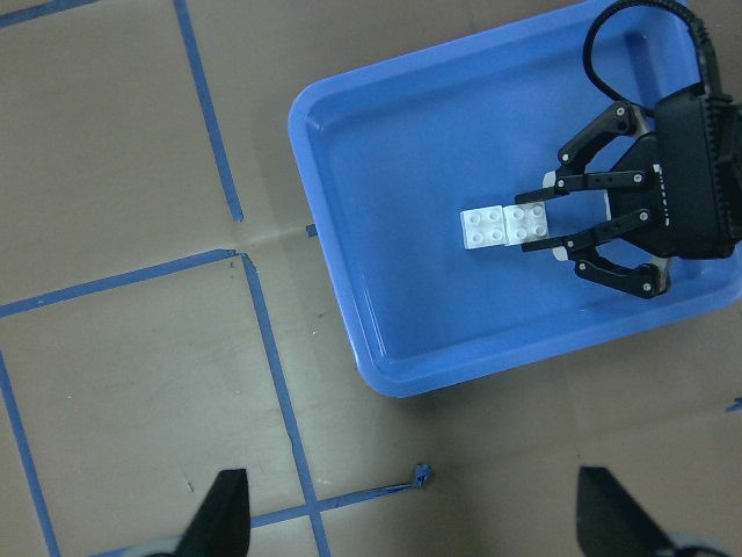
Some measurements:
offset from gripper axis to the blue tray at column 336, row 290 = Left by 4.5 cm; up by 1.8 cm.
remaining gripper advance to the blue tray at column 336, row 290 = 28.1 cm.
